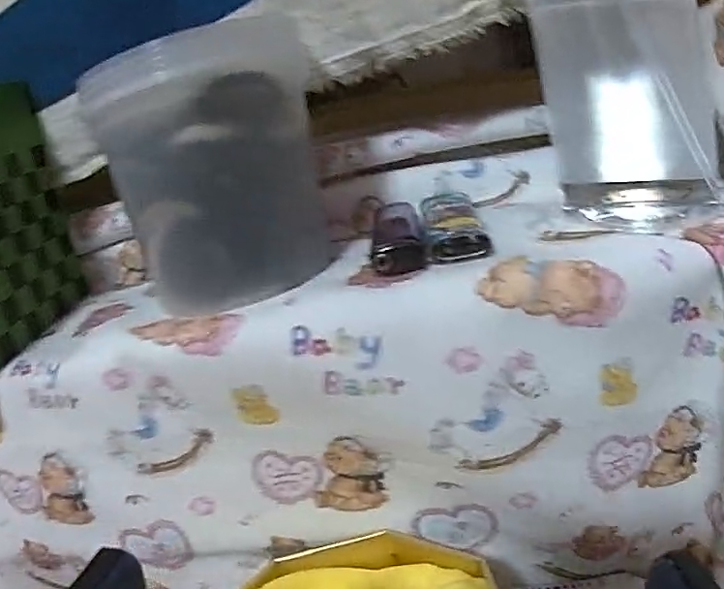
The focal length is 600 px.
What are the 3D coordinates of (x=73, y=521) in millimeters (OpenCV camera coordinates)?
(-135, 99, 235)

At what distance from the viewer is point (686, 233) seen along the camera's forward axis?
0.613 feet

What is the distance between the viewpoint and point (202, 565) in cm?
24.0

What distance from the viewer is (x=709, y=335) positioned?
7.39 inches

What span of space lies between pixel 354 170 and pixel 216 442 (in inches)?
5.94

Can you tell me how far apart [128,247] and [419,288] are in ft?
0.625

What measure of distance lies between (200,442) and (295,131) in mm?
126

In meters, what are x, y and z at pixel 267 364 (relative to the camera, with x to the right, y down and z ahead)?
(-0.033, 0.024, 0.202)

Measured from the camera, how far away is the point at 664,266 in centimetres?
18.1

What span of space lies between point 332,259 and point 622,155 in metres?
0.129

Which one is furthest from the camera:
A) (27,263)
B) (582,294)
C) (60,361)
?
(27,263)

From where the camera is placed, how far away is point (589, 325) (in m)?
0.187

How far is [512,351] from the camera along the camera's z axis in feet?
0.627

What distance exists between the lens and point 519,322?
18.9cm

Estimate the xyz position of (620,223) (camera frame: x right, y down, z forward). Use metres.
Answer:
(0.096, -0.029, 0.206)

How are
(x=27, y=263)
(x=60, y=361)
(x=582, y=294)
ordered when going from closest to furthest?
(x=582, y=294) → (x=60, y=361) → (x=27, y=263)

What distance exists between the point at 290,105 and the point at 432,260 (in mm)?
80

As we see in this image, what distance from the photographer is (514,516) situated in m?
0.215

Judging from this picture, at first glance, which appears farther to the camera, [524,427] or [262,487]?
[262,487]

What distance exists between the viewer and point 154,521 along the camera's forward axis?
9.11 inches

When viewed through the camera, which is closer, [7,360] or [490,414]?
[490,414]

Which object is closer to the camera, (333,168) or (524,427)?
(524,427)

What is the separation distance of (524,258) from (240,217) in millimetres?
102
